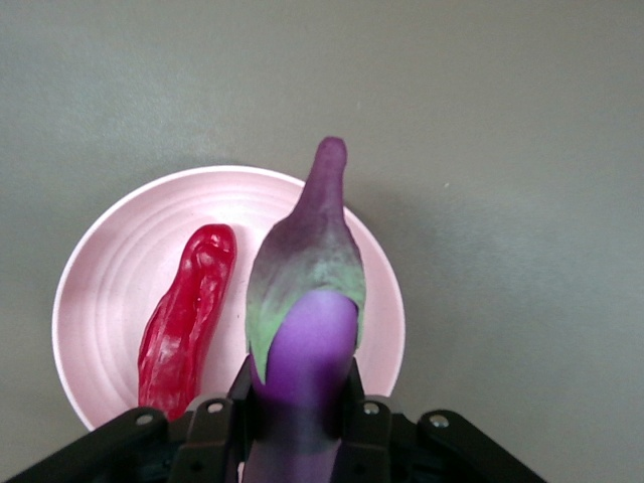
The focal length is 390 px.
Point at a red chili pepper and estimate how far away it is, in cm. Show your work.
Pixel: (182, 324)
Edge pixels: (155, 310), (214, 327)
Size in pixels = sqrt((214 - 155)^2 + (327 - 310)^2) = 61 px
True size ≈ 3.3 cm
Distance = focal length * true size / size in pixels = 390 * 3.3 / 61 = 21.1 cm
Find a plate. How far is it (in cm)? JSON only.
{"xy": [119, 271], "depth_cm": 22.8}
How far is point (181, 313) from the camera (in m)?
0.21
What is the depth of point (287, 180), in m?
0.21
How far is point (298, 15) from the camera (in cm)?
22.3
